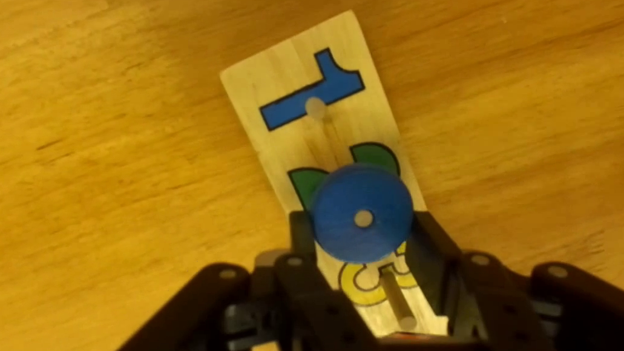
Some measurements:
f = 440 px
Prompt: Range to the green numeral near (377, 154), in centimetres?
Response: Roughly 18cm from the viewpoint.

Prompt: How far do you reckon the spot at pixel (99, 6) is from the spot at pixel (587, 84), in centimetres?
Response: I get 19cm.

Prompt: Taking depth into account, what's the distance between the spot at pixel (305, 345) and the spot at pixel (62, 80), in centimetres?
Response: My estimate is 14cm.

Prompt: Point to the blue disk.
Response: (347, 209)

